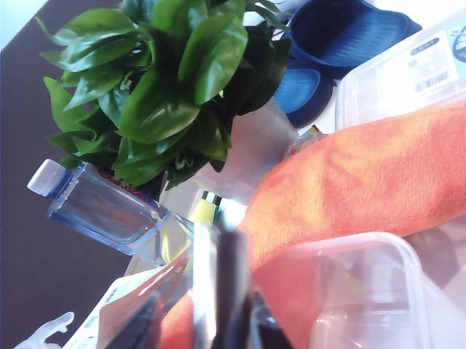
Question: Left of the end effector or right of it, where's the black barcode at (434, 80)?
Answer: I'm going with right.

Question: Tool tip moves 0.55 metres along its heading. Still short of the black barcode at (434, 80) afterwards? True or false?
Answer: False.

